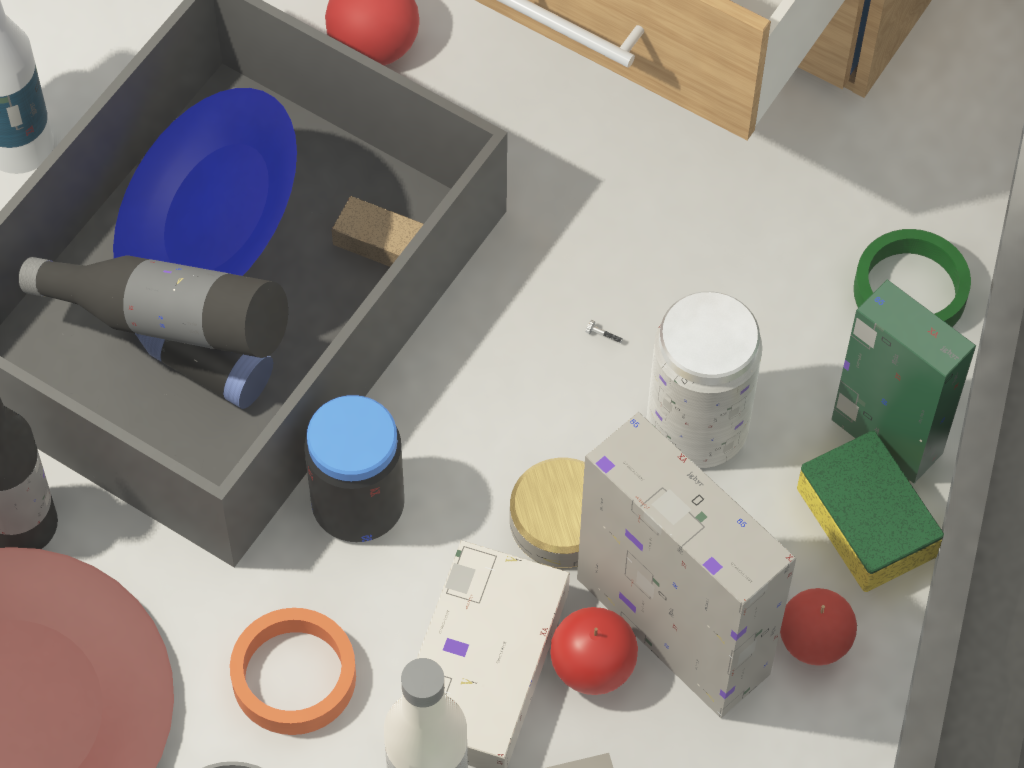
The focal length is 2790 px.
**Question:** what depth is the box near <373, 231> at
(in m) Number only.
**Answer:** 2.3

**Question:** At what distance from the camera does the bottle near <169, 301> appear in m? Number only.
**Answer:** 2.2

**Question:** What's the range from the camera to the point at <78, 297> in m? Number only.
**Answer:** 2.2

